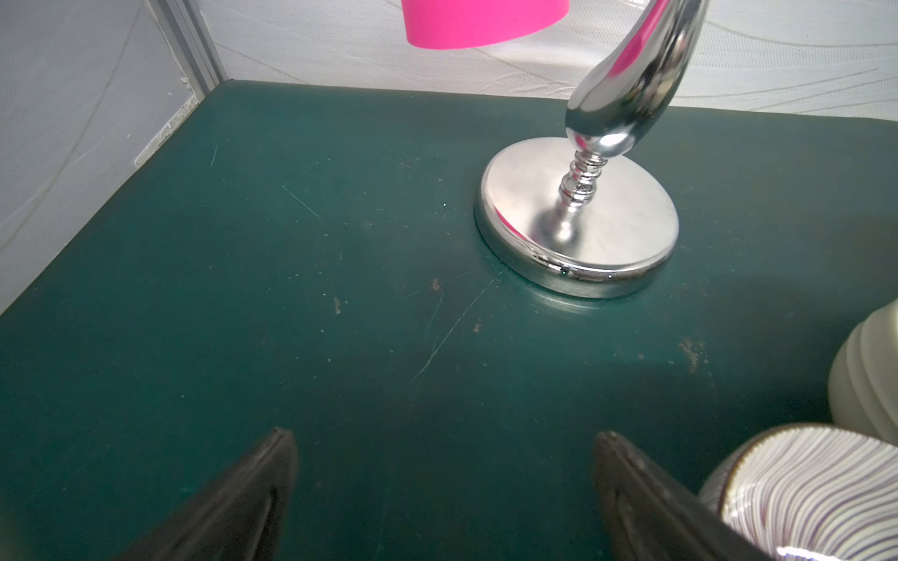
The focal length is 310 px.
Operator: Along the approach direction, how far must the gripper still advance to reach the pink-striped bowl @ [801, 496]?
Robot: 0.5cm
Operator: State the lateral offset of the chrome rack @ [578, 219] with respect to the gripper tips.
Robot: 9.0cm right
Operator: remaining gripper advance to the chrome rack @ [578, 219]?
Robot: 14.3cm
